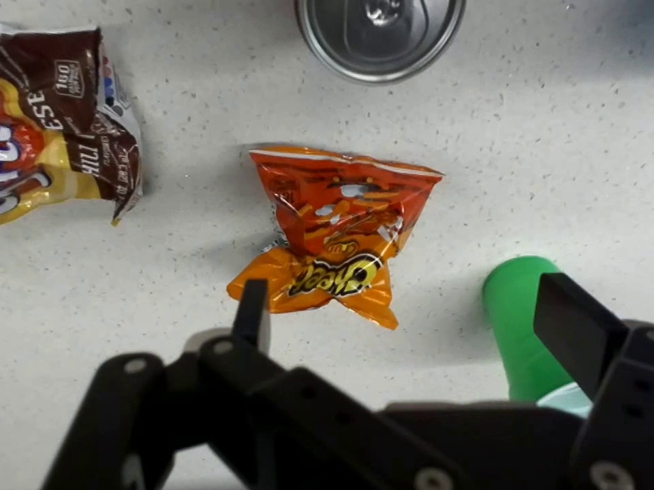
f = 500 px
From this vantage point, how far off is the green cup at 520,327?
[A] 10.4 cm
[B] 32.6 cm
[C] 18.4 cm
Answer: B
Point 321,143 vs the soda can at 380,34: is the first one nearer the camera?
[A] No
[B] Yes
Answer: A
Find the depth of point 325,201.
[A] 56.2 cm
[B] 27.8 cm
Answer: B
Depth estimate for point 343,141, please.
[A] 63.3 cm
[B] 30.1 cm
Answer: B
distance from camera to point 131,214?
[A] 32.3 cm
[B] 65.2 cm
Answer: A
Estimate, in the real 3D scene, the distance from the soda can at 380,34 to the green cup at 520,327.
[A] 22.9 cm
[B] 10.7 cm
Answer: A
